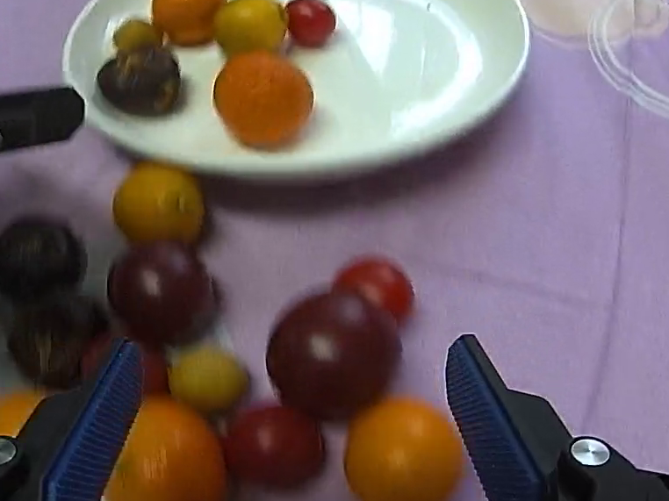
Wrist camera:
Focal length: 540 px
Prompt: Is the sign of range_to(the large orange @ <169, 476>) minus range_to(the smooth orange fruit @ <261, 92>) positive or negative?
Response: negative

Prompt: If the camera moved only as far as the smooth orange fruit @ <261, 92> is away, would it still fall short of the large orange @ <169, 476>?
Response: no

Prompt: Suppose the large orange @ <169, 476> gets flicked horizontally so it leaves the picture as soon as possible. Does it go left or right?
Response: left

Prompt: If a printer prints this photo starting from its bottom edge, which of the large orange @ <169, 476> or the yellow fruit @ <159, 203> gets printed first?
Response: the large orange

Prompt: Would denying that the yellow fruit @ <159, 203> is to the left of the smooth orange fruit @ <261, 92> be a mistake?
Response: yes

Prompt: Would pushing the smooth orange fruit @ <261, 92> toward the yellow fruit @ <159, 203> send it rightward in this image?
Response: no

